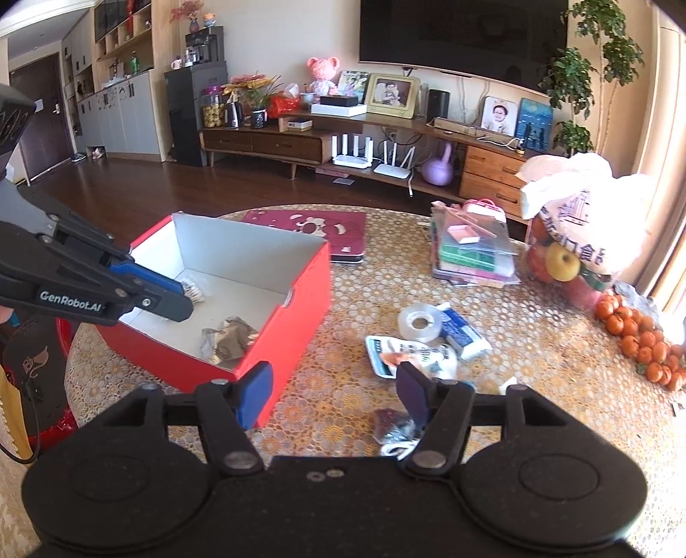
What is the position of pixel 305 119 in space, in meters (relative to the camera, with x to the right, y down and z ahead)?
(-0.198, -1.116, 1.835)

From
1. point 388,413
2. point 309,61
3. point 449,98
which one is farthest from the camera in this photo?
point 309,61

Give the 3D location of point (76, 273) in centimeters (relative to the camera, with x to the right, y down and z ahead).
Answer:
(-11.7, -0.9, 10.8)

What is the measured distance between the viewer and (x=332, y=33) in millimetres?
1570

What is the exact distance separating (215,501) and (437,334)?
0.391 meters

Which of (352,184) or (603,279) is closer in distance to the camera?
(603,279)

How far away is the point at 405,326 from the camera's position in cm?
41.5

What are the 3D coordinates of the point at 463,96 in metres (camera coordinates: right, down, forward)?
(0.739, -1.143, 1.498)

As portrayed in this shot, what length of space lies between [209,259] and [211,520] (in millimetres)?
492

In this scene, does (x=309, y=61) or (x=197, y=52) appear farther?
(x=197, y=52)

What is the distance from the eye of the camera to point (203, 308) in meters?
0.448

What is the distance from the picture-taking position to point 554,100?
107.8 centimetres

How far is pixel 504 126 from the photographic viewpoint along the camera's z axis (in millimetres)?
1454

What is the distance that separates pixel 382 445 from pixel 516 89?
74.66 inches

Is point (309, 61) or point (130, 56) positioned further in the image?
point (130, 56)

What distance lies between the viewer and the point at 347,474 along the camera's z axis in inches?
2.07

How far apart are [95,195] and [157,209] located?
43.43 inches

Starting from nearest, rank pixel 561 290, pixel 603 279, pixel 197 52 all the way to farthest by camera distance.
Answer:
1. pixel 603 279
2. pixel 561 290
3. pixel 197 52

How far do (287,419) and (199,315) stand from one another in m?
0.214

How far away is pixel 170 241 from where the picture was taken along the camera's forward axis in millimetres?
473

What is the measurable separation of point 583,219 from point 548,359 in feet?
0.689

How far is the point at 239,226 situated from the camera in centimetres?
42.5

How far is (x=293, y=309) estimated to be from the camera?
1.088 feet
